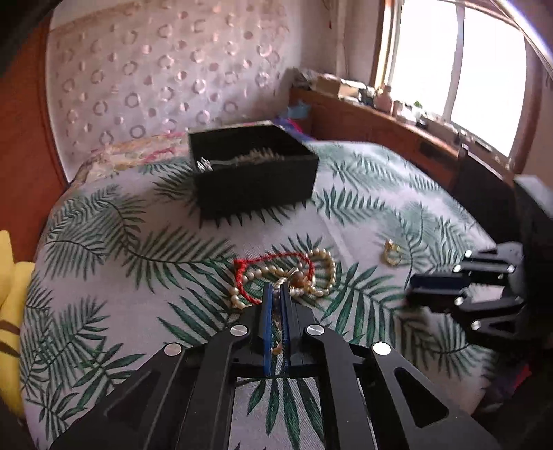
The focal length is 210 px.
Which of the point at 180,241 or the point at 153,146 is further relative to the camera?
the point at 153,146

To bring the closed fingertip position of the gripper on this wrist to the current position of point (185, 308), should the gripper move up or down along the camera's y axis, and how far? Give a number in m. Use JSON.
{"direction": "down", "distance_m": 0.019}

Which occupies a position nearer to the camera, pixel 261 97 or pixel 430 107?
pixel 430 107

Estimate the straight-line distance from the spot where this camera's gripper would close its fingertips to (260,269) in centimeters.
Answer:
4.1

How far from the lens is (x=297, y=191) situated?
228 millimetres

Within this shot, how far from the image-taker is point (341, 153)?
14.46 inches

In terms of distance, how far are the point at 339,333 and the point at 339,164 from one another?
0.274 metres

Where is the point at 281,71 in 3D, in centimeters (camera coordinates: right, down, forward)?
(5.0, -167.4, 169.4)

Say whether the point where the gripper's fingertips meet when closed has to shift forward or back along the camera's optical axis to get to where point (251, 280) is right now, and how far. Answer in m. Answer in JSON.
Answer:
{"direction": "forward", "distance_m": 0.034}

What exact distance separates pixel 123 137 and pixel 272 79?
1.557m

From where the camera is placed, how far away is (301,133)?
1292mm

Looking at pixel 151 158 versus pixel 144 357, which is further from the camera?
pixel 151 158

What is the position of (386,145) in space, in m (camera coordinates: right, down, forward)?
(0.758, -0.618, 1.233)

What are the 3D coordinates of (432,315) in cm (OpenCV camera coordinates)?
(14.3, 7.3, 14.5)

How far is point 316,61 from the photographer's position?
5.632 ft

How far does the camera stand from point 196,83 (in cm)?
146.6

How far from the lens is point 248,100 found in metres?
1.793

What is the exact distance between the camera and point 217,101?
168.9cm

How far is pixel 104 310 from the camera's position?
124 mm

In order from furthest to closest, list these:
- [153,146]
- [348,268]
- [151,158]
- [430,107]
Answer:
[430,107] > [153,146] > [151,158] > [348,268]

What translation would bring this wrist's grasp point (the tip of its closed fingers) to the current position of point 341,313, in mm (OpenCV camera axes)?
(49, 24, 18)

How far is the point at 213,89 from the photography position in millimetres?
1582

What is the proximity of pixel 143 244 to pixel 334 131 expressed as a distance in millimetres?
1794

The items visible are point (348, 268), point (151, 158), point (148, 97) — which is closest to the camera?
point (348, 268)

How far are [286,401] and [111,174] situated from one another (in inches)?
15.44

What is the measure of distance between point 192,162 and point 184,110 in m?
1.951

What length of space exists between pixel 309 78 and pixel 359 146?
185.1 centimetres
